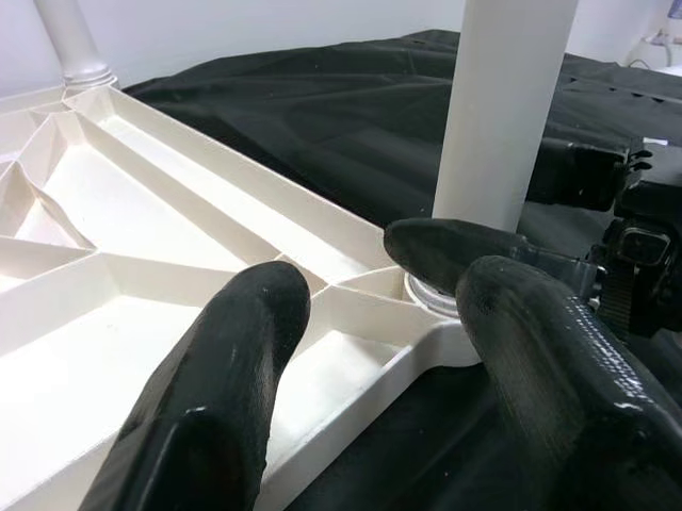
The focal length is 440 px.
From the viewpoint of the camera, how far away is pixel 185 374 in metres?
0.061

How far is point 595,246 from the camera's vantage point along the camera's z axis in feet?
0.531

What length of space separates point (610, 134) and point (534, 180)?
0.319 metres

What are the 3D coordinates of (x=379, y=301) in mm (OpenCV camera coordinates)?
(17, 20, 194)

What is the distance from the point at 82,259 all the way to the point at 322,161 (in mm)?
189

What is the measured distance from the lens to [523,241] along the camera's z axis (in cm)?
14.7

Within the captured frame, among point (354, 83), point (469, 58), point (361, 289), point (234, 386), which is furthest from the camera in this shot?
point (354, 83)

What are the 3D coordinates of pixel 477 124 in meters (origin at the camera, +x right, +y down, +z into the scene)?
(0.050, -0.048, 0.157)

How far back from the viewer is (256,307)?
0.252 ft

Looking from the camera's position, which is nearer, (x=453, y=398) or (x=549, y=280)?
(x=549, y=280)

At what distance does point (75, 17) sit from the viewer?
0.436 meters

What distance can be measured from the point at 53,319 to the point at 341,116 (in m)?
0.302

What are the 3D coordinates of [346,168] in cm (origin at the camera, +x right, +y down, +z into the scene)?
(0.4, -6.8, 33.9)

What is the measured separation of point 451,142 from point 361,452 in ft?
0.409

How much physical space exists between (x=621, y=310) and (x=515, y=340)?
9.2 centimetres

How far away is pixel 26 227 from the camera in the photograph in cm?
28.2

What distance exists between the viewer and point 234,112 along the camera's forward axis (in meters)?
0.416

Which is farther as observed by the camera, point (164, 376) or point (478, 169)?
point (478, 169)

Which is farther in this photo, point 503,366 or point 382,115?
point 382,115

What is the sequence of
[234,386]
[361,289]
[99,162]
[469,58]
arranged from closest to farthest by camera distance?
[234,386] < [469,58] < [361,289] < [99,162]

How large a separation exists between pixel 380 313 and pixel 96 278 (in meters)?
0.150

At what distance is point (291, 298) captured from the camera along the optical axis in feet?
0.302

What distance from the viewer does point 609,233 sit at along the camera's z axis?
0.520 ft
